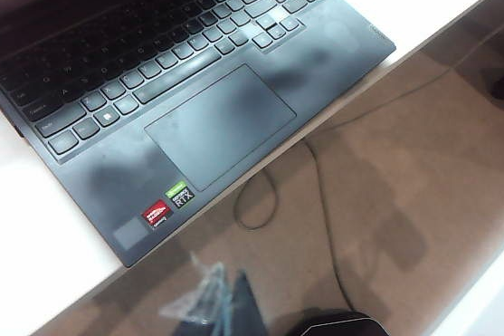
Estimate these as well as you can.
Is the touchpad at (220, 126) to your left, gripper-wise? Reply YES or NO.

YES

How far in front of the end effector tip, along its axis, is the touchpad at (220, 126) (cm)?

About 25.6 centimetres.

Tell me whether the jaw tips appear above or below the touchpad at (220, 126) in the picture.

Below.

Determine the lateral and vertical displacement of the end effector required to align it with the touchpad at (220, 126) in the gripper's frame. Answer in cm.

Left by 3.7 centimetres; down by 10.5 centimetres.

